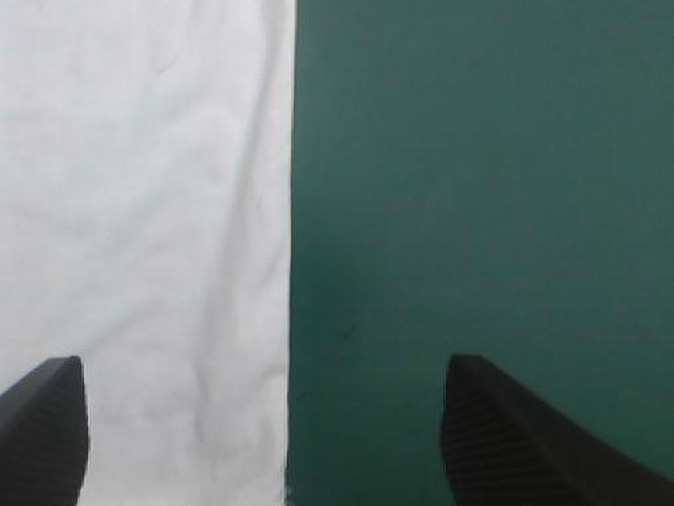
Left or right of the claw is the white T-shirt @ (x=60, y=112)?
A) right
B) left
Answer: B
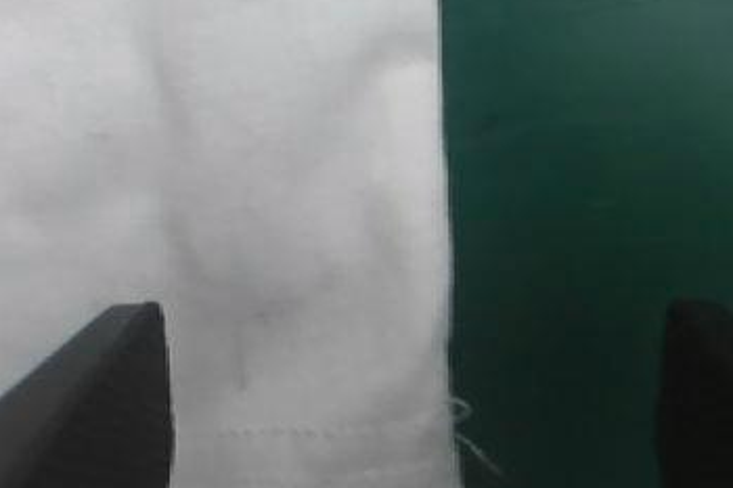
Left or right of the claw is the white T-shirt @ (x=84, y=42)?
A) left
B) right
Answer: A
